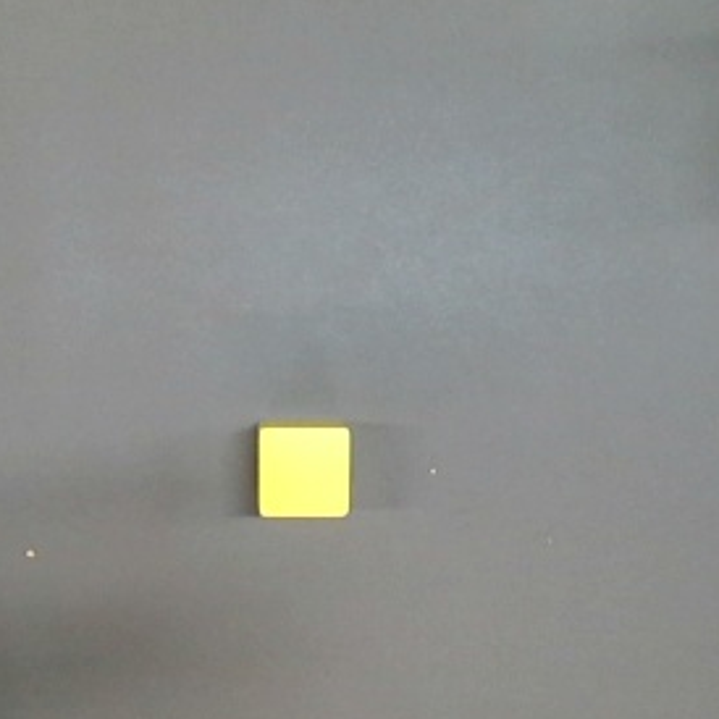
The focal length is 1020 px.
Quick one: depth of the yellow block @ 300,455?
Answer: Looks like 22 inches.
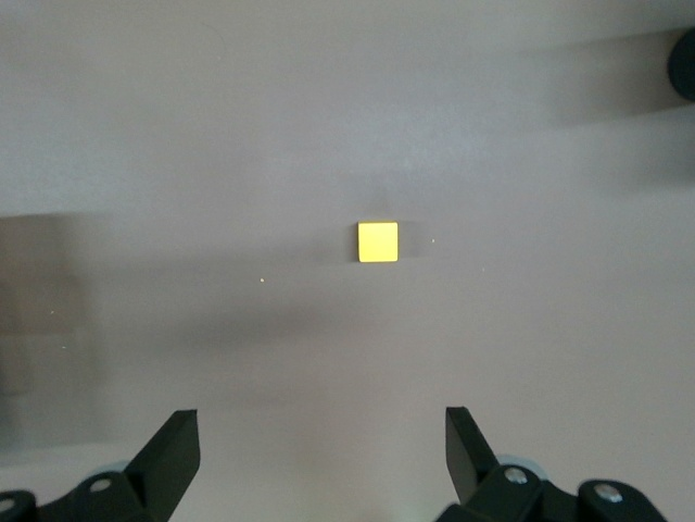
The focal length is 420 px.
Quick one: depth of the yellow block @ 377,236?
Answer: Looks like 22 inches.
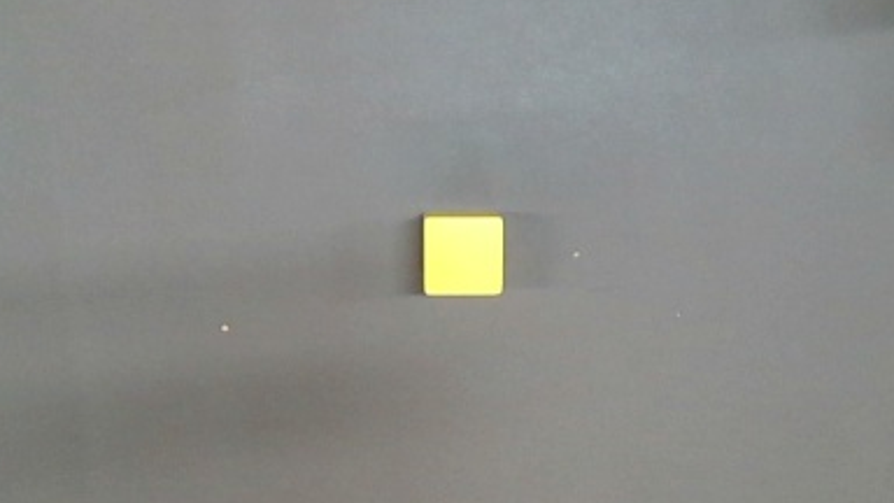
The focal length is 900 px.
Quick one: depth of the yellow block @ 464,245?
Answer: Looks like 23 inches.
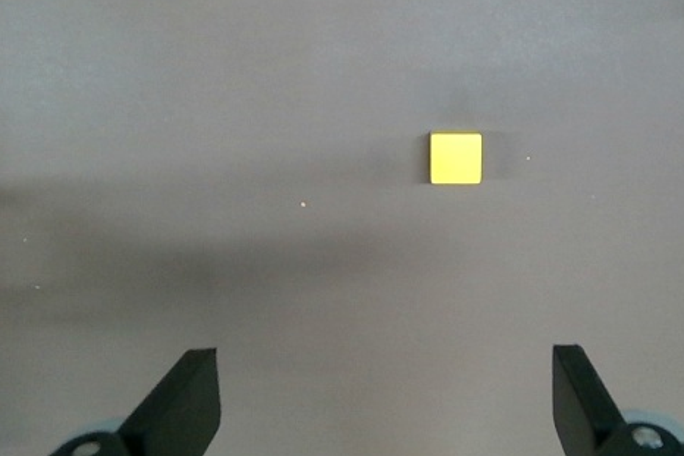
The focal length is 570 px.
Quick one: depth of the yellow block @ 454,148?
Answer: Looks like 23 inches.
